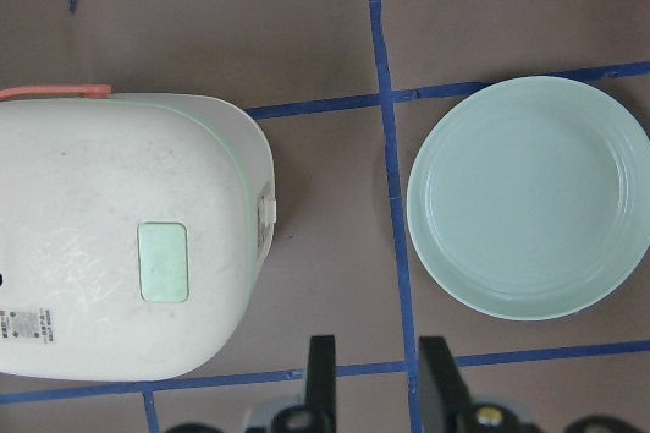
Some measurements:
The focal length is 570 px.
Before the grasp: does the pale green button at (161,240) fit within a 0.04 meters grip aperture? yes
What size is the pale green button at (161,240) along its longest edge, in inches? 1.7 inches
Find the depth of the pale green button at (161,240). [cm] 30.1 centimeters
